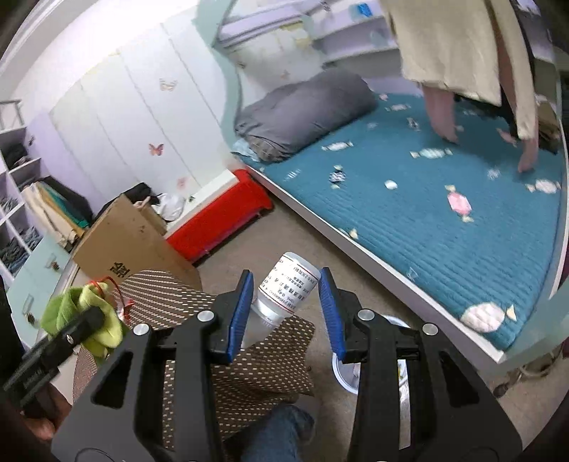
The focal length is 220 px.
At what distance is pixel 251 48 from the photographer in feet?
4.542

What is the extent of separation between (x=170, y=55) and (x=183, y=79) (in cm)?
25.5

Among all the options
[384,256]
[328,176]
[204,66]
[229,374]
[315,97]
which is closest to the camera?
[229,374]

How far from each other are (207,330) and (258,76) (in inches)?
75.31

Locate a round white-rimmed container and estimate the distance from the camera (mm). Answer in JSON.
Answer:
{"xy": [341, 373], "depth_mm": 505}

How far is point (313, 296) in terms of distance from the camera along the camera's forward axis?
102.4 cm

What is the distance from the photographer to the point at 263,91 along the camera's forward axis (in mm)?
1606

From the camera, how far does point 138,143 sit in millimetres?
1344

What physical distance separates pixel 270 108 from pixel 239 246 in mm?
1003

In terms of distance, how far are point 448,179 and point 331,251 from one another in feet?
2.408

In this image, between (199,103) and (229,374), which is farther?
(199,103)

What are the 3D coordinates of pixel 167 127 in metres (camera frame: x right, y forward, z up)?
(-0.914, 1.409, 0.706)

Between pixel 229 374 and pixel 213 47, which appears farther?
pixel 213 47

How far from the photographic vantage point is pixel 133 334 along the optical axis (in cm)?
6.1

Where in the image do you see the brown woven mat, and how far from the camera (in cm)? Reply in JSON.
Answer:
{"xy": [249, 355], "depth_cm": 29.1}

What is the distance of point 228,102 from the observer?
1529mm

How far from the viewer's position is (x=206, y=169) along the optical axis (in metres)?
1.693

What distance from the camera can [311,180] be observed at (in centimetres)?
95.0

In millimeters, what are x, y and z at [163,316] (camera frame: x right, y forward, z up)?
(-209, 305, -167)
